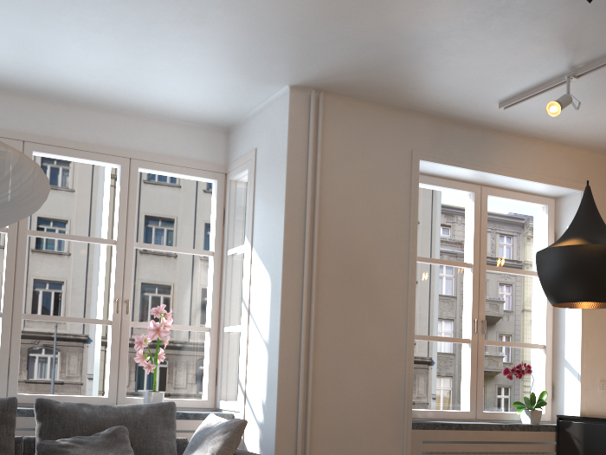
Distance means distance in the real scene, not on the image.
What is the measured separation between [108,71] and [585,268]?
287 centimetres

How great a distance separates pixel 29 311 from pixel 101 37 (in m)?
54.8

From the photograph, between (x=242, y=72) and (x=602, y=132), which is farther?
(x=602, y=132)

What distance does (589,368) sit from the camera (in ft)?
18.1

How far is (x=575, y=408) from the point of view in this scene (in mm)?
5440

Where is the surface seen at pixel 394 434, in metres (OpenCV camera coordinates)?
(0.57, 1.28, 4.67)

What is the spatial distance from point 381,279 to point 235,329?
1.01 m

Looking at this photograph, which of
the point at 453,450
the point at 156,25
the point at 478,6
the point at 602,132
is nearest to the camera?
the point at 478,6

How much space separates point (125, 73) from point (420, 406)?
161 ft

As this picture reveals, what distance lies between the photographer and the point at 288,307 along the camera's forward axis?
176 inches

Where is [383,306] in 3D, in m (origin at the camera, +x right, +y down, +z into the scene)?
(0.50, 0.49, 4.78)

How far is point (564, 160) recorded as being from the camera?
5684 mm

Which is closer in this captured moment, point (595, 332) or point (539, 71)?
point (539, 71)

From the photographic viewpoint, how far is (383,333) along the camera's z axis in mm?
4749

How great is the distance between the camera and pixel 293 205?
4592 millimetres

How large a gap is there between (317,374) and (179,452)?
943mm

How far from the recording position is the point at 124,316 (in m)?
4.95

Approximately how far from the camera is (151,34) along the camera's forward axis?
4.07m

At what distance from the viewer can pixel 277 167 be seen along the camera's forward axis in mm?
4730

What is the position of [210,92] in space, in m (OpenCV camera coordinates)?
(-0.57, -0.82, 4.84)

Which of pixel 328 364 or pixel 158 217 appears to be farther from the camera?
pixel 158 217

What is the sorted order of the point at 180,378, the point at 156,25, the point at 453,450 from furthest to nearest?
the point at 180,378
the point at 453,450
the point at 156,25

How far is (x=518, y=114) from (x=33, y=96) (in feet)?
10.2
